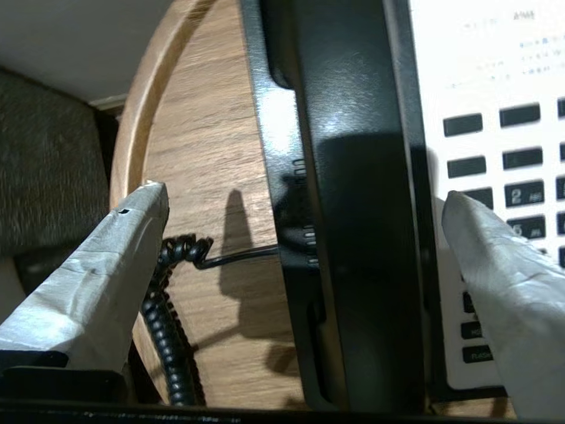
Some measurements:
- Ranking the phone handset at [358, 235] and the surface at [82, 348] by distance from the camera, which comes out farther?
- the phone handset at [358, 235]
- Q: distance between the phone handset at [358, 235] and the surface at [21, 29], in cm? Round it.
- 56 cm
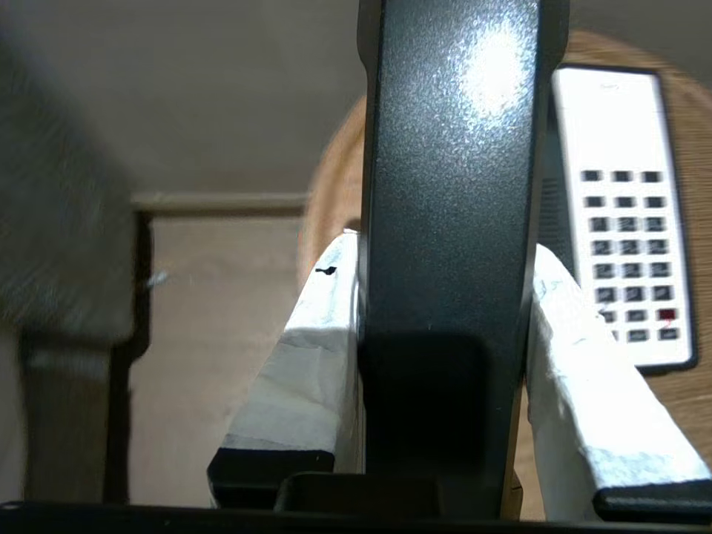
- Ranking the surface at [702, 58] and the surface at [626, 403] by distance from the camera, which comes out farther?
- the surface at [702, 58]
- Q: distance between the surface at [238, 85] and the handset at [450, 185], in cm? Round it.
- 57 cm
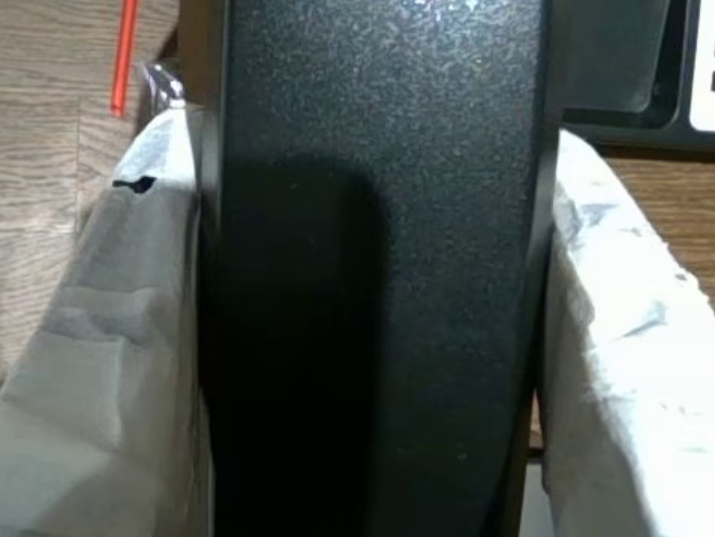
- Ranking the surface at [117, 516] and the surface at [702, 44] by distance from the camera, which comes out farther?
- the surface at [702, 44]
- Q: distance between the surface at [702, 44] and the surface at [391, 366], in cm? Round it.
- 30 cm
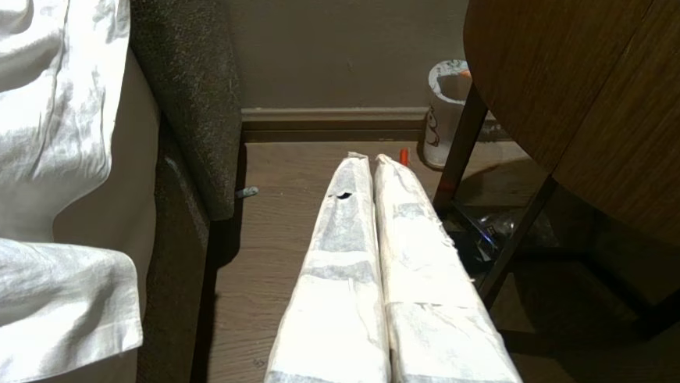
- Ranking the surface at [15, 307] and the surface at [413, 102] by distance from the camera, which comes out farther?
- the surface at [413, 102]
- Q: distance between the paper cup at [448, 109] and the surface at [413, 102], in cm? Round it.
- 12 cm
